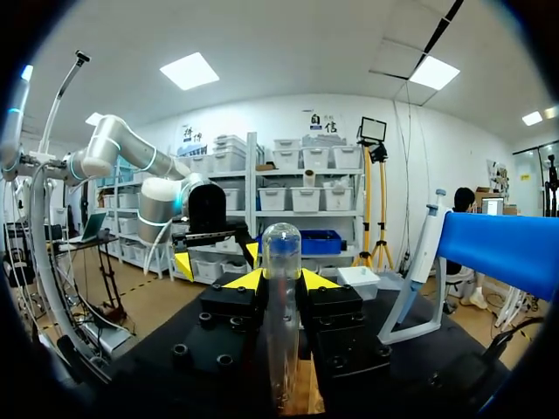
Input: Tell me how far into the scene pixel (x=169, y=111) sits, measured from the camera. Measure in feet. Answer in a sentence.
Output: From the lens, pixel (x=169, y=111) is about 8.2 feet away.
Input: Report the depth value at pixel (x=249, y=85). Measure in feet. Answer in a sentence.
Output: In camera coordinates, pixel (x=249, y=85) has a depth of 7.0 feet.
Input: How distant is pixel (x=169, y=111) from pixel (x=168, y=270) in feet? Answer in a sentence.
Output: Measured in 3D, the distance from pixel (x=168, y=270) to pixel (x=169, y=111) is 8.8 feet.
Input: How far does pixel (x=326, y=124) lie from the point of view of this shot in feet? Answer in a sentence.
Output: From the lens, pixel (x=326, y=124) is about 7.5 feet away.
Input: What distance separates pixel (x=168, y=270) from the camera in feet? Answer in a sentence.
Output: From where the picture was taken, pixel (x=168, y=270) is about 7.5 feet away.
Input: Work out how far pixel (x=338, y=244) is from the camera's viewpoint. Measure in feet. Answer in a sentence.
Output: In camera coordinates, pixel (x=338, y=244) has a depth of 5.5 feet.
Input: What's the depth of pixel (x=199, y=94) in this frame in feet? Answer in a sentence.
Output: Measured from the camera, pixel (x=199, y=94) is 7.2 feet away.
